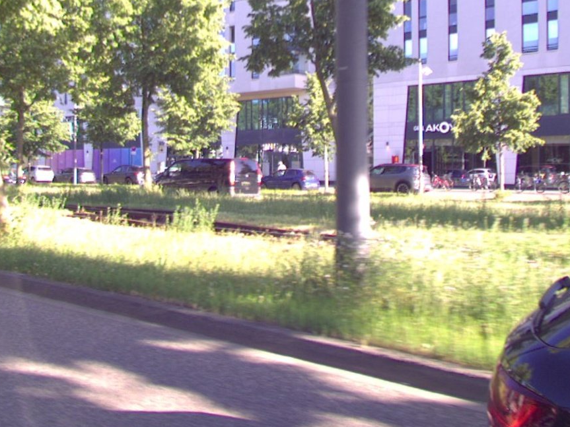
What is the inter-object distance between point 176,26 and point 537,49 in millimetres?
24813

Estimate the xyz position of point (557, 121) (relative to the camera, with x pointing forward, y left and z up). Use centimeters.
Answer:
(3987, -1629, 544)

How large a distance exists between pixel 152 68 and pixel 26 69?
302 inches

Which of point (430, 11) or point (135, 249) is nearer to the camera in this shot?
point (135, 249)

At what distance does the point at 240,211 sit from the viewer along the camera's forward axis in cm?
1882

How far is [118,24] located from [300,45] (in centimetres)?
801

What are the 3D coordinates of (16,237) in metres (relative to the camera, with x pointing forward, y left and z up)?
(10.12, 4.17, -0.36)

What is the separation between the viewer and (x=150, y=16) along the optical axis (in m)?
26.5

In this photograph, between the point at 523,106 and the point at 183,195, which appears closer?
the point at 183,195

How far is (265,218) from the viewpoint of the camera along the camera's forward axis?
56.0ft

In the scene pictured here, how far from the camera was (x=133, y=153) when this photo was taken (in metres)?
59.9

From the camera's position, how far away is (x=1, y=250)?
936cm

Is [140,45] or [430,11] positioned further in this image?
[430,11]

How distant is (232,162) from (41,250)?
47755 millimetres

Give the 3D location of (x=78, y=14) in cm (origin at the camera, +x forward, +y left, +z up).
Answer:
(2349, 764, 714)

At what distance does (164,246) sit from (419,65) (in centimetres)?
1027

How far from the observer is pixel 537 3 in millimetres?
39981

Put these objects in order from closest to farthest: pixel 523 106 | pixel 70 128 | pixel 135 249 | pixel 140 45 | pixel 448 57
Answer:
pixel 135 249 < pixel 140 45 < pixel 523 106 < pixel 448 57 < pixel 70 128

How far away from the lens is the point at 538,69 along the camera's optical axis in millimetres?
40137

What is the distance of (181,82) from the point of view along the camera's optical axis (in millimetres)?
23854

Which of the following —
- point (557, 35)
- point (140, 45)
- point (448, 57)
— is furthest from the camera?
point (448, 57)

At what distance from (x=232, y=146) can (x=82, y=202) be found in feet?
109

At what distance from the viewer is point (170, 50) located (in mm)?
25957
